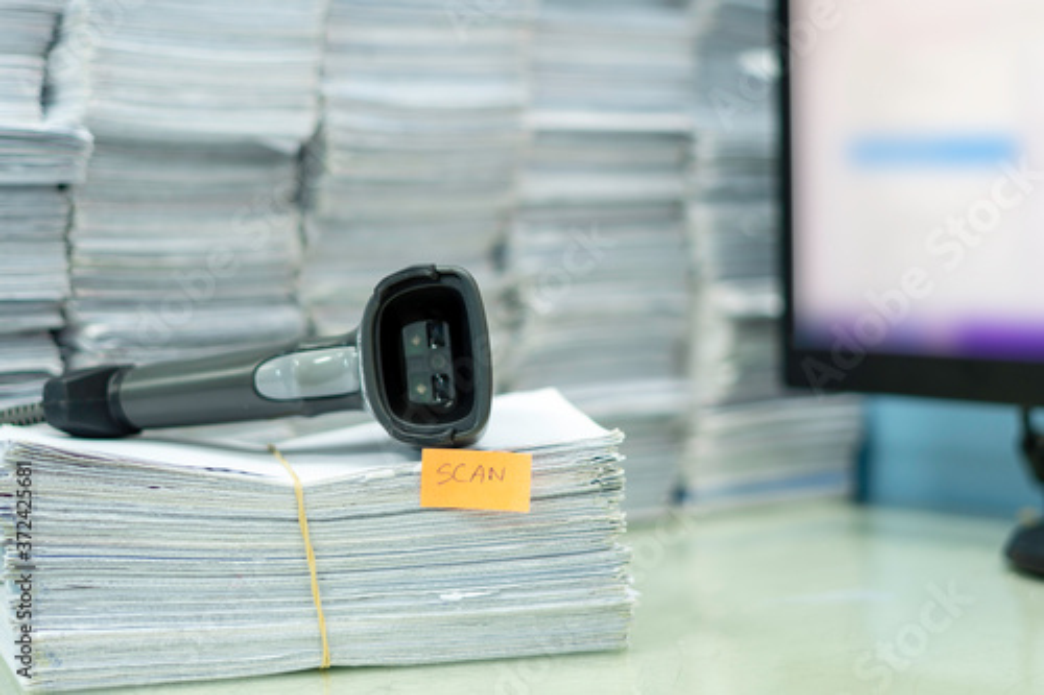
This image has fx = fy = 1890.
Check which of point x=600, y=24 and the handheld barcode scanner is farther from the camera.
point x=600, y=24

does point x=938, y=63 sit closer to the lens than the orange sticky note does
no

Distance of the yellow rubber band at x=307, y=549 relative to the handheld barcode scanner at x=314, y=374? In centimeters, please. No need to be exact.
7

